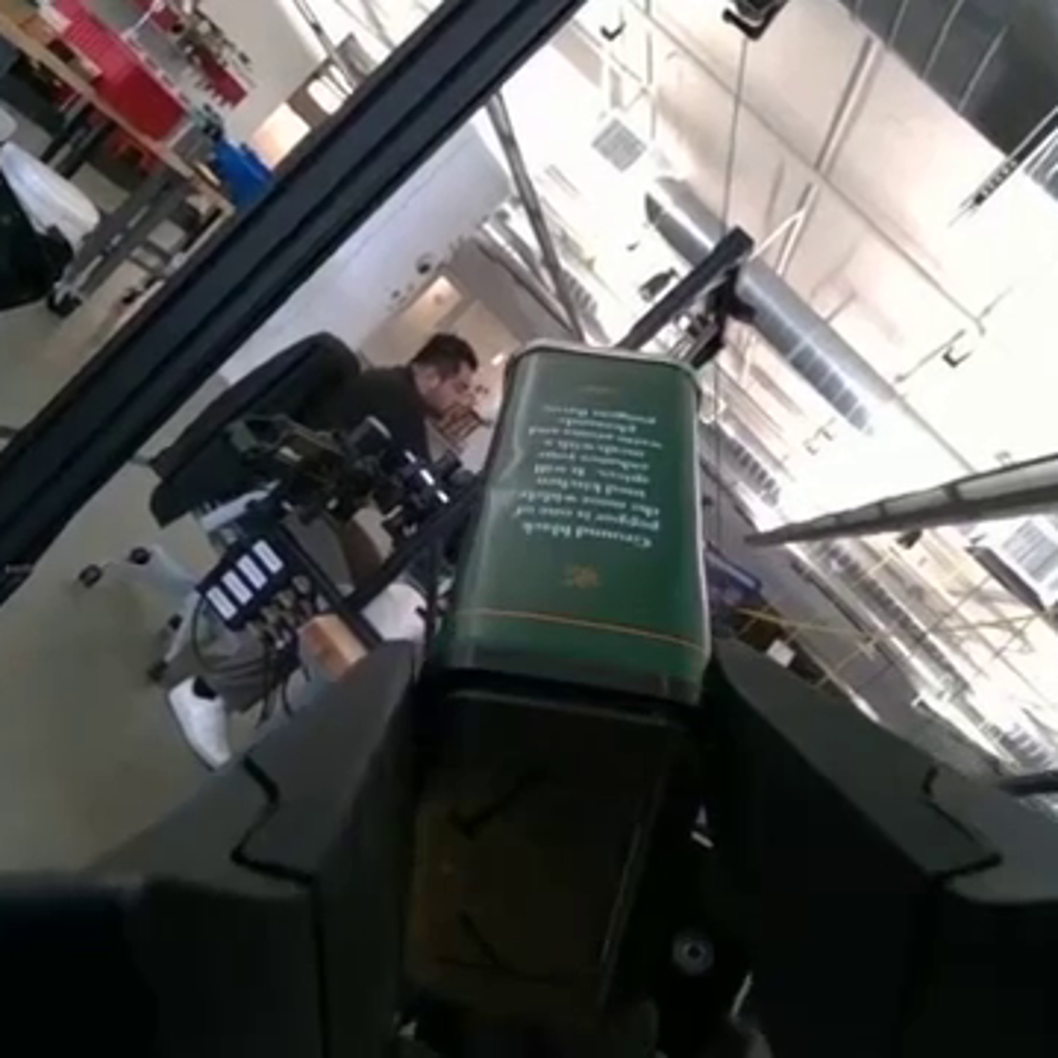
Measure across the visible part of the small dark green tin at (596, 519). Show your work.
Real span ≈ 2.7 cm
Endpoints: (480, 501), (700, 535)
Span in the image = √((700 − 480)² + (535 − 501)²) = 223 px
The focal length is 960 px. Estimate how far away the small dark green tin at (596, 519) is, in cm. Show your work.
Distance from the camera = focal length × real span / span in the image = 960 × 2.7 / 223 = 11.6 cm
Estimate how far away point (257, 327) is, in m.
0.43
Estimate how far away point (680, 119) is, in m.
4.49
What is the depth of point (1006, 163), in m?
2.25
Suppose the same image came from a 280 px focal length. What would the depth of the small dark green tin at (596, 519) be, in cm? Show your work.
Distance from the camera = focal length × real span / span in the image = 280 × 2.7 / 223 = 3.4 cm
